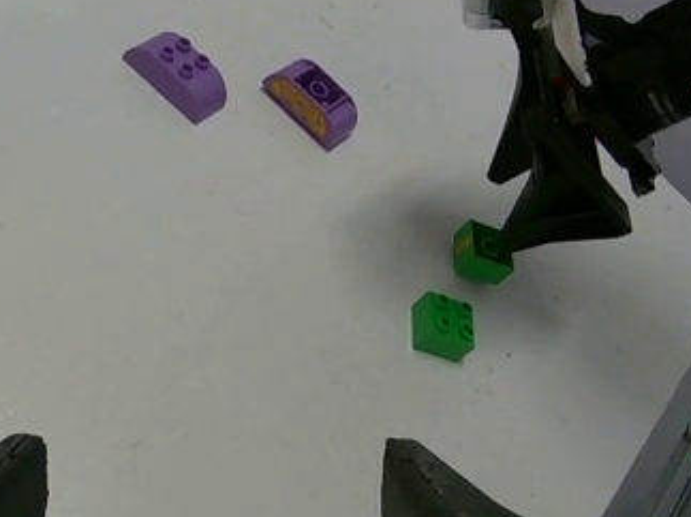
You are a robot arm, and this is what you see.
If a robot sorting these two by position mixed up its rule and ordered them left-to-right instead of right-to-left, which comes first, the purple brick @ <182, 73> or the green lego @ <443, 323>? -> the purple brick
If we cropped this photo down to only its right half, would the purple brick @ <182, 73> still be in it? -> no
